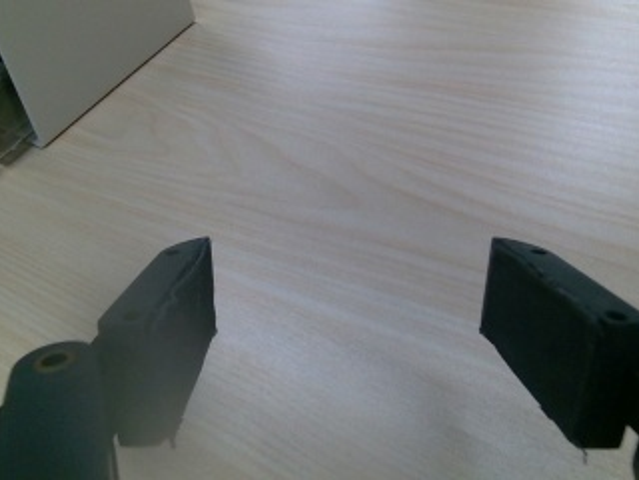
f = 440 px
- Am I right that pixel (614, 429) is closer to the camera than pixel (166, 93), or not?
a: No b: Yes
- b: Yes
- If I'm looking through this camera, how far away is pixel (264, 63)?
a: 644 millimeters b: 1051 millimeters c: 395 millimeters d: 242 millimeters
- d: 242 millimeters
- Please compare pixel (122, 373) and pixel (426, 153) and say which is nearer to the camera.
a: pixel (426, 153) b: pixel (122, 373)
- b: pixel (122, 373)
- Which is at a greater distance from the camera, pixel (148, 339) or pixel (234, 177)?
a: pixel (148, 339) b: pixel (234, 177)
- b: pixel (234, 177)
